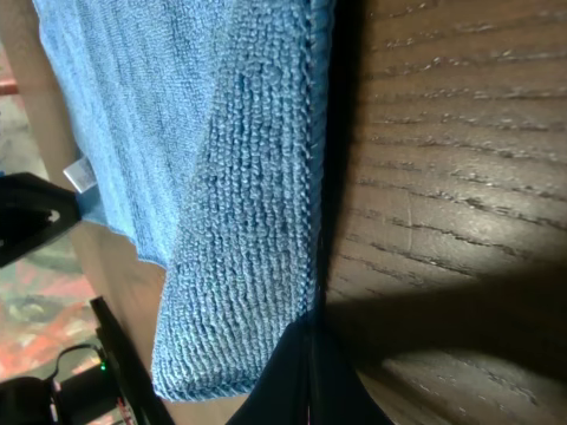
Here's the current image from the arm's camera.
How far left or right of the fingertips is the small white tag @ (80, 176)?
Left 16.8cm

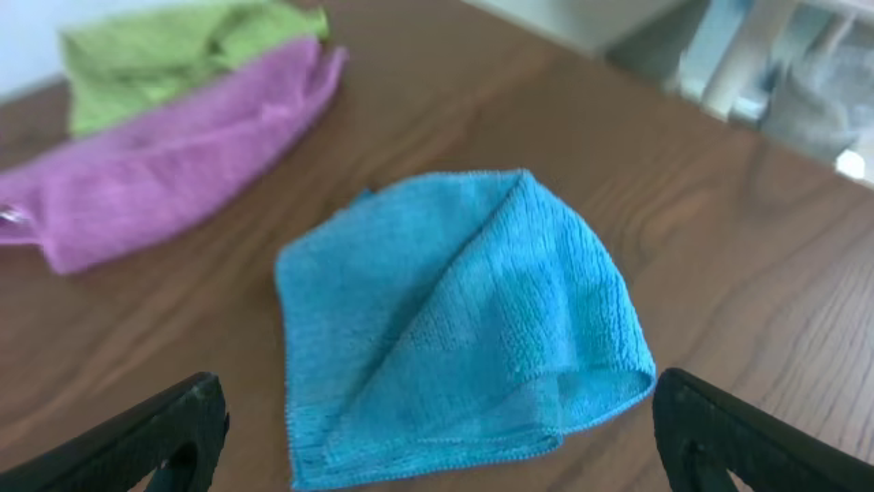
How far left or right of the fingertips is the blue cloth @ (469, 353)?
Right 2.0cm

